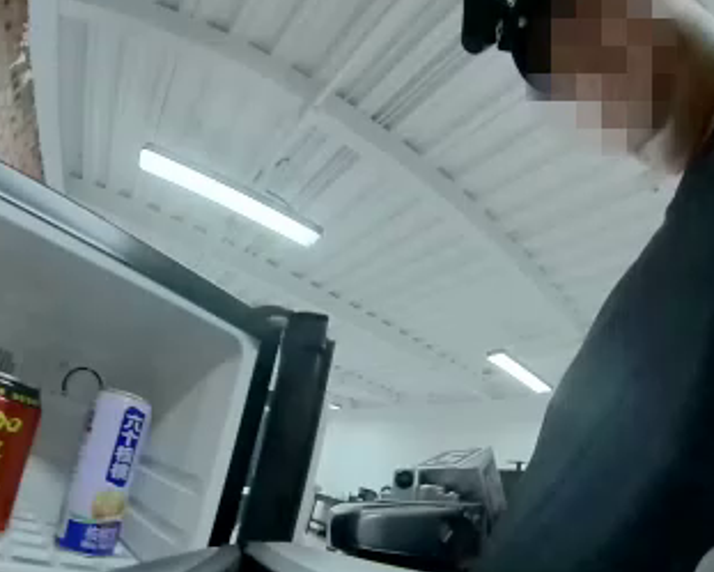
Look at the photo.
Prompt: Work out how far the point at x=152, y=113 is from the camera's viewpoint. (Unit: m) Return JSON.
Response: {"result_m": 1.95}

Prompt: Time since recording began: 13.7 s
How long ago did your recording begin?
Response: 13.7 seconds ago

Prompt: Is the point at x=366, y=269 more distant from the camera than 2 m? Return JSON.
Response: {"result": true}

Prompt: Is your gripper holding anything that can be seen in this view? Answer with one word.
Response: No

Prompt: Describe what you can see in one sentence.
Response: A tilted view from low down shows an open fridge with a red can and a blue-and-white can inside, a person in dark clothing with a blurred face on the right, and a white ribbed ceiling with strip lights above.

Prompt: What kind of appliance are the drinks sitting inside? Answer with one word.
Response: Fridge

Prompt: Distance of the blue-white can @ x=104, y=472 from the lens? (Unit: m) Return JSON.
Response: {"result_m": 0.20}

